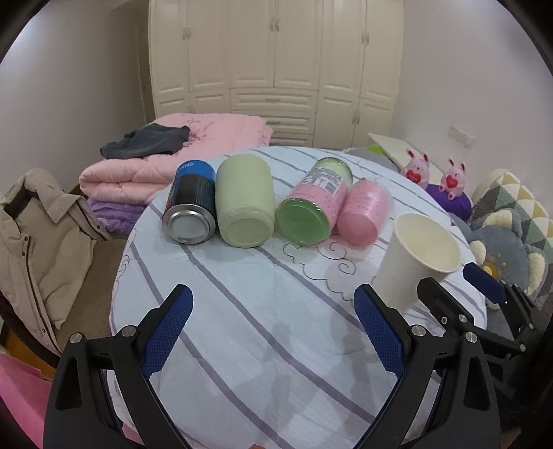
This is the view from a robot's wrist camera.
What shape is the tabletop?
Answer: Round
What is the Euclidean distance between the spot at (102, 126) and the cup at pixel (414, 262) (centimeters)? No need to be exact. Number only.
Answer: 302
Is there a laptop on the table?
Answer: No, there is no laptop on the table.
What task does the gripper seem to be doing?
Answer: Picking up or placing a white cup
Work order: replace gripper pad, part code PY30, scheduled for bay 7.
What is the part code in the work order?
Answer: PY30
